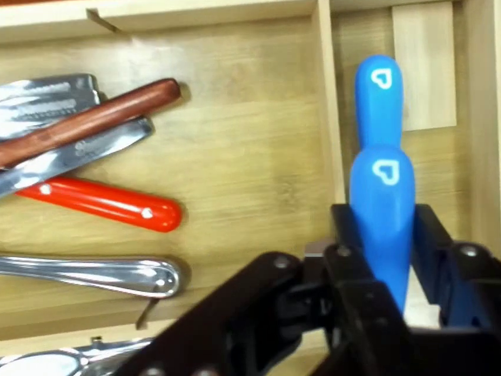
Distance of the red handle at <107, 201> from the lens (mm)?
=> 230mm.
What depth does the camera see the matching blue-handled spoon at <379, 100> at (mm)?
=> 200mm.
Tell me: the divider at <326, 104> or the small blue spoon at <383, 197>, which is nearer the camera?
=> The small blue spoon.
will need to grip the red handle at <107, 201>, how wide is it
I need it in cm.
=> 1.7cm.
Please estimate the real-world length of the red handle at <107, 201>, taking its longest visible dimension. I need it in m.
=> 0.077m.
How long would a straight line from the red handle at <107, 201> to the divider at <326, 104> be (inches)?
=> 5.0in.
